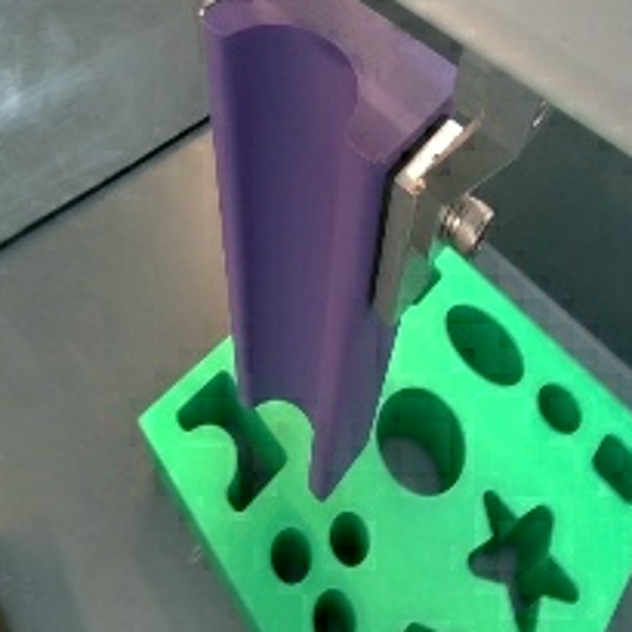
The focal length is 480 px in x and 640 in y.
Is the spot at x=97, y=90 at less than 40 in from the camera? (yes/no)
yes

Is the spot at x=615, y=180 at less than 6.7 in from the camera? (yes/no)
no

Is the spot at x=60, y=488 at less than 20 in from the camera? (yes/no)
yes

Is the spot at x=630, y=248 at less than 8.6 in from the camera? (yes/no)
no

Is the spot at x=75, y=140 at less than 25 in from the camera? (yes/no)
yes

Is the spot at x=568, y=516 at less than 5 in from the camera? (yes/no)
no

